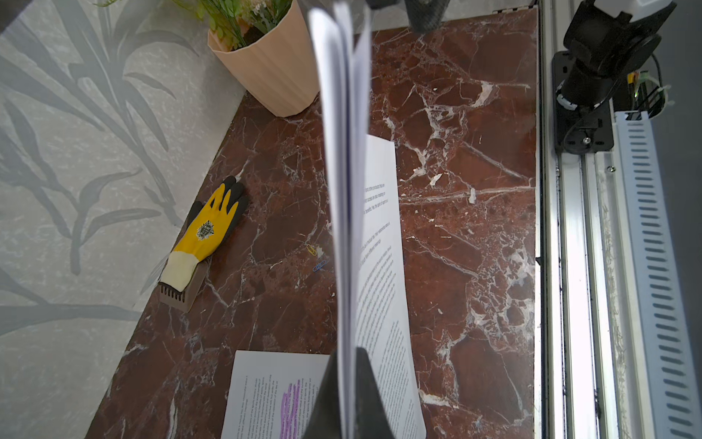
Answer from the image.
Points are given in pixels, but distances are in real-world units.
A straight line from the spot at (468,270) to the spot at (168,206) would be 65 cm long.
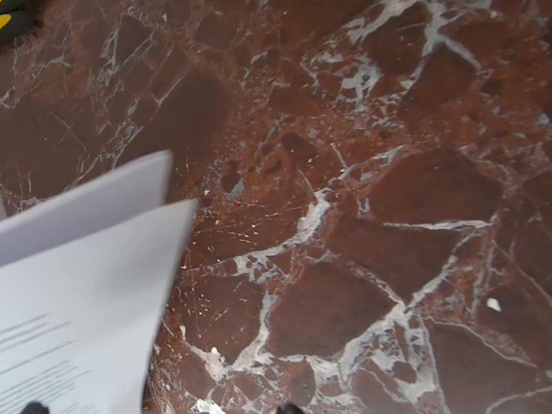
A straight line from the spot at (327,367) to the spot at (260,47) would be 23 cm long.
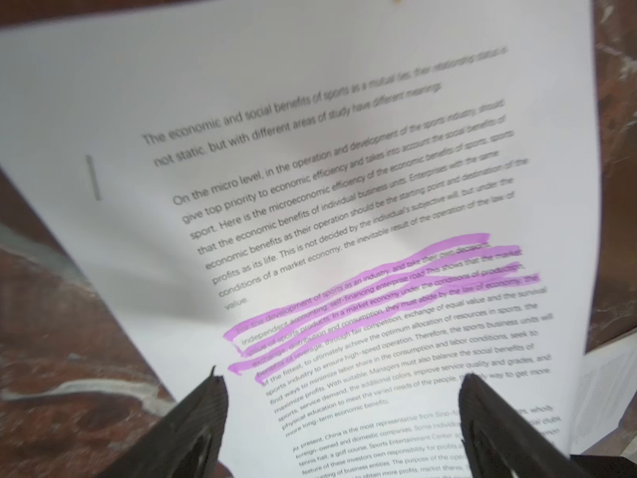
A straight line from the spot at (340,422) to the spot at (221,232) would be 14 cm long.
